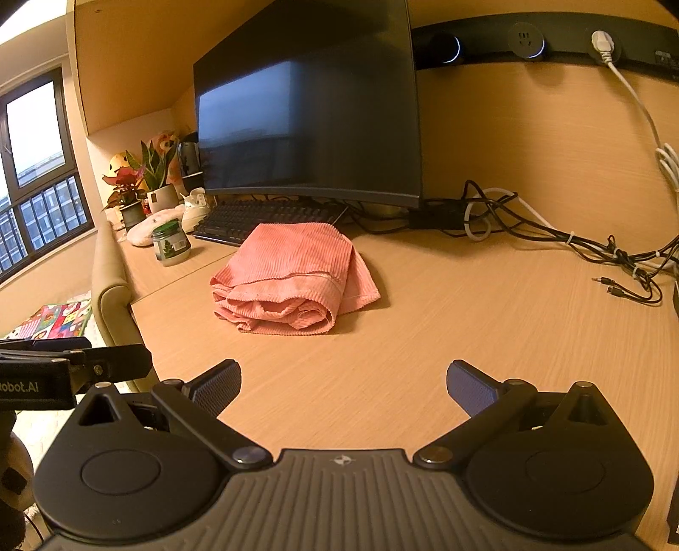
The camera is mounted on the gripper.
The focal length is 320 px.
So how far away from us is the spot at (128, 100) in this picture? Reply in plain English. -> Close to 98.1 cm.
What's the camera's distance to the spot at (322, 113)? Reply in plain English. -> The camera is 43.3 cm from the spot at (322, 113).
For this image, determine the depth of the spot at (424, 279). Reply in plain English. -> I'd estimate 39.8 cm.
